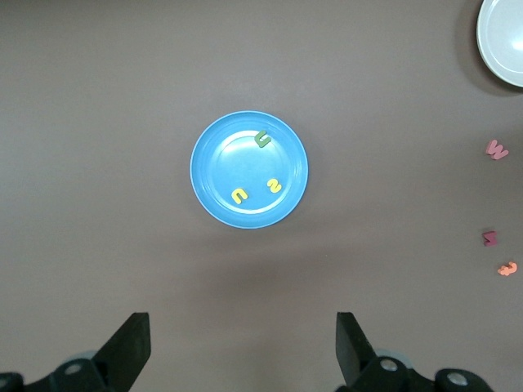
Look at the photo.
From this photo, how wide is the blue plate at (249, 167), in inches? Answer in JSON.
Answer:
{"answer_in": 7.7}
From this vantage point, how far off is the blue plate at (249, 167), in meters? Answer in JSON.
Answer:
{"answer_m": 0.546}
